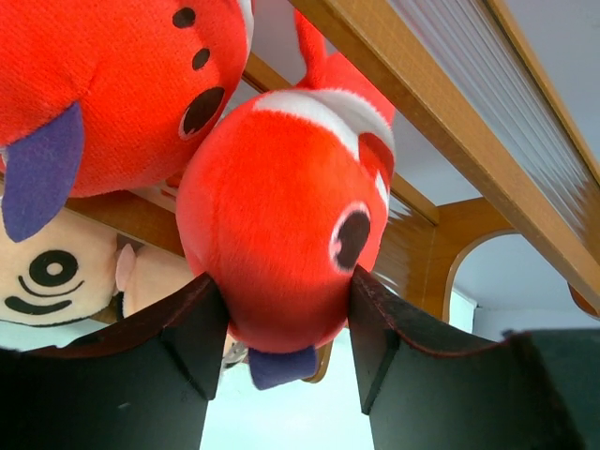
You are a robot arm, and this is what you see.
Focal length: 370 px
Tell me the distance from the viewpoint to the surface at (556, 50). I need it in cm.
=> 22
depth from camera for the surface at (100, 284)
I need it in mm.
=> 220
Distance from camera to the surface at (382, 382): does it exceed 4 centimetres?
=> Yes.
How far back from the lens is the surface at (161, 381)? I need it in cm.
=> 8
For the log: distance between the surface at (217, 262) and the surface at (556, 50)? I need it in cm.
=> 24
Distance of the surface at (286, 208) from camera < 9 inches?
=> Yes.
